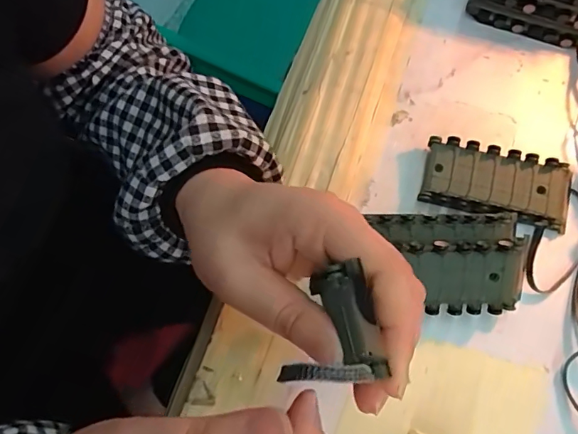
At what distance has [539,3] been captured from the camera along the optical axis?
0.328m

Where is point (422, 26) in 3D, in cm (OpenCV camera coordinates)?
(9.9, -14.0, 35.0)

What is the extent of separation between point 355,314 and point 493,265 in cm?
13.8

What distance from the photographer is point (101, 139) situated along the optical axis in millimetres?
302

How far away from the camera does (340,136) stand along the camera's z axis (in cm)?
31.5

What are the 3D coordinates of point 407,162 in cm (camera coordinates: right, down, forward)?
(7.8, -3.6, 31.4)

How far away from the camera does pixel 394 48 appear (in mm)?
339

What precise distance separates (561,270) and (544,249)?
17mm

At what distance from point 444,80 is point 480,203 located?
98 mm

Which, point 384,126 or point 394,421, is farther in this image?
point 384,126

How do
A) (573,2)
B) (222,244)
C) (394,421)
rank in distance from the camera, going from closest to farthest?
1. (222,244)
2. (394,421)
3. (573,2)

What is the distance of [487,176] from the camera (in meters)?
0.304

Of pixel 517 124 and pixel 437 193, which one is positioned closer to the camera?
pixel 437 193

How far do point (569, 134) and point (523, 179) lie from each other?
6.6cm

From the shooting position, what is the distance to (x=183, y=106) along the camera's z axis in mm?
256

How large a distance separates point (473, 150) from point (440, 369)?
138 millimetres

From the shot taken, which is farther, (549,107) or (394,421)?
(549,107)

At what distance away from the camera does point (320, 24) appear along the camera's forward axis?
34.8 cm

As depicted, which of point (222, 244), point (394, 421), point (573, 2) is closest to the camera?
point (222, 244)

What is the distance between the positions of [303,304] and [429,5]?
271 mm

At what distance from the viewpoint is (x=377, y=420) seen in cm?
27.4

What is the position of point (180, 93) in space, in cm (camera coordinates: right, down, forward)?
(-5.9, -6.8, 26.4)

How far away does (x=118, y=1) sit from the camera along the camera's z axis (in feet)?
1.116
